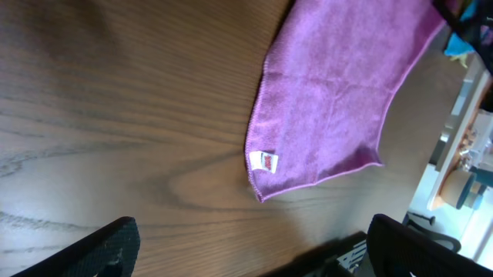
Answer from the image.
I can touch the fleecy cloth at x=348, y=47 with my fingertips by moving 0.13 meters to the right, 0.04 meters up and 0.27 meters forward.
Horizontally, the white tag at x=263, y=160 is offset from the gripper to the right.
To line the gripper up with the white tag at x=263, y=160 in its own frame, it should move 0.02 meters to the right and 0.07 meters down.
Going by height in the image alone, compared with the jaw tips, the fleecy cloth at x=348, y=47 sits higher.
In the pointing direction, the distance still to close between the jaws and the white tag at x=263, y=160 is 0.16 meters.
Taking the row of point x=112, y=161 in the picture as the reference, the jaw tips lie below it.
